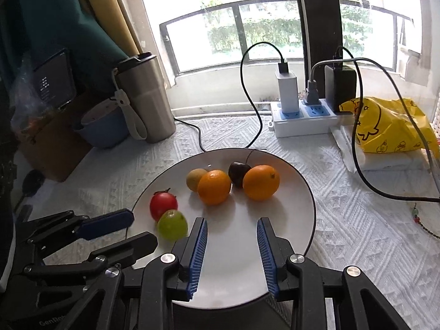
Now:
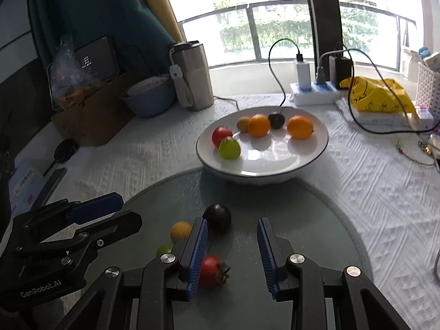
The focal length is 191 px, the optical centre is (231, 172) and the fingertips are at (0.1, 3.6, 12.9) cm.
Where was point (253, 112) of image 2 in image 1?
[212, 157]
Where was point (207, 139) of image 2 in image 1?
[147, 204]
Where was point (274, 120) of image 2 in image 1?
[237, 173]
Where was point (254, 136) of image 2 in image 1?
[208, 204]
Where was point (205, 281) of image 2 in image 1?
out of view
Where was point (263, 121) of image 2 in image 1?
[219, 182]
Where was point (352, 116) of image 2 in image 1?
[355, 164]
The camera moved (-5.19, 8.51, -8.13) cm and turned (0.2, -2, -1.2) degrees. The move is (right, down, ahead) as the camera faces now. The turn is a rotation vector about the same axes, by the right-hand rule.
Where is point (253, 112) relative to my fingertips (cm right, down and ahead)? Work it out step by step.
Match in image 1: (212, 157)
Lens distortion: too large to triangulate
Estimated depth ≈ 31.0 cm
Right of the camera ≈ 3.7 cm
Down from the camera ≈ -10.2 cm
Offset = (right, down, depth) - fingertips = (3.7, -10.2, 31.0) - (0.1, 3.6, 12.9) = (3.6, -13.8, 18.1) cm
If I closed now, would that point be between the fingertips? no
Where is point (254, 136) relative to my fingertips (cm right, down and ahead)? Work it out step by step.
Match in image 1: (208, 204)
Lens distortion: small
Corrected for the turn = (208, 204) rotated by (-0.2, 2, 1.2) degrees = (214, 204)
Parallax in y = 204 - 136 = 68 px
Pixels from centre = 204 - 172 = 32 px
Depth = (focal length × move down - pixels from centre × move ahead) / parallax = (191 × 8.51 - 32 × (-8.13)) / 68 = (1625.41 - (-260.16)) / 68 = 1885.57 / 68 = 27.7 cm
Right of the camera ≈ 3.5 cm
Down from the camera ≈ -5.4 cm
Offset = (right, down, depth) - fingertips = (3.5, -5.4, 27.7) - (0.1, 3.6, 12.9) = (3.4, -9.0, 14.8) cm
If I closed now, would that point be between the fingertips? no
